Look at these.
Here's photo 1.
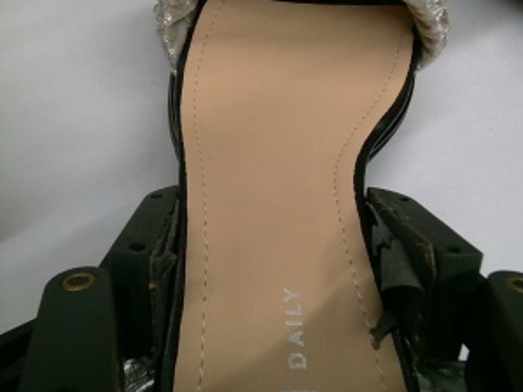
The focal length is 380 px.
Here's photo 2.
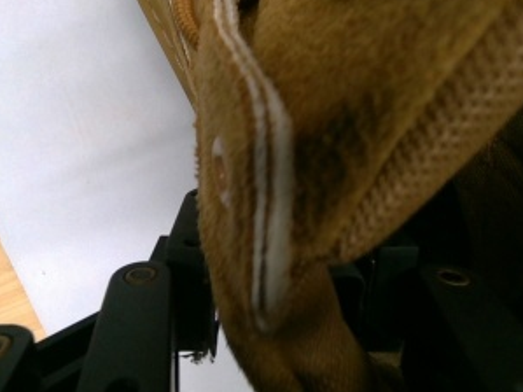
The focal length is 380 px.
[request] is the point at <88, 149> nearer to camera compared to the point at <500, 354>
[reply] no
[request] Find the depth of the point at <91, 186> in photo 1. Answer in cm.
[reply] 13.5
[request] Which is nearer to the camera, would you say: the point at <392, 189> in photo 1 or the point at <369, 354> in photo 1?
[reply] point at <369, 354> in photo 1
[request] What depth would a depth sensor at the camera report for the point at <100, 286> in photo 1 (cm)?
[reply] 6.4
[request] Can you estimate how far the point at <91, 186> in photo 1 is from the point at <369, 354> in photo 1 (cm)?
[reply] 10.9
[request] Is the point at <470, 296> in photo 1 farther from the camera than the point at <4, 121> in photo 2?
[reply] no
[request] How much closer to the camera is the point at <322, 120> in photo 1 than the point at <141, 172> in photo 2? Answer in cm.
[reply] 8.3
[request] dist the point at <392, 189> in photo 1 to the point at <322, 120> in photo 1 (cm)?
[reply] 6.4
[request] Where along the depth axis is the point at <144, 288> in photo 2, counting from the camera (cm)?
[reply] 6.7
